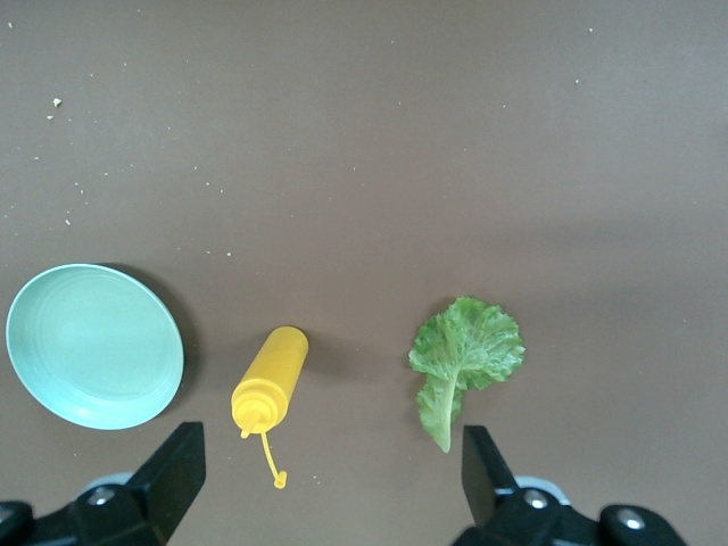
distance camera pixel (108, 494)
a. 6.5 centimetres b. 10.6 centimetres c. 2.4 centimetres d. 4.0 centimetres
b. 10.6 centimetres
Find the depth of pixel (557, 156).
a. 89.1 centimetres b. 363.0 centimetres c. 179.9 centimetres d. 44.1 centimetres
d. 44.1 centimetres
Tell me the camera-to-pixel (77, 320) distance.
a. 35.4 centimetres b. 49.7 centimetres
b. 49.7 centimetres
